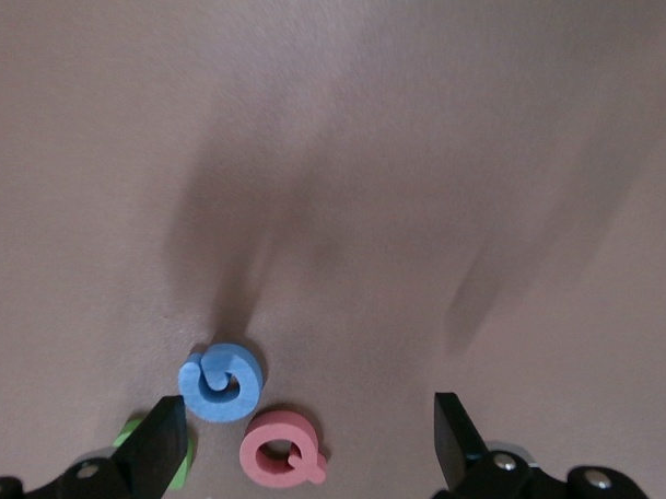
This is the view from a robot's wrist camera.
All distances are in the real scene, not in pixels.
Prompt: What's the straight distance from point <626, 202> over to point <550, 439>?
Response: 0.11 m.

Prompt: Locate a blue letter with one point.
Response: <221, 382>

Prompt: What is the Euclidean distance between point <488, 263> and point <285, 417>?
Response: 0.10 m.

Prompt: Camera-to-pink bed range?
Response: The camera can't see the pink bed from here.

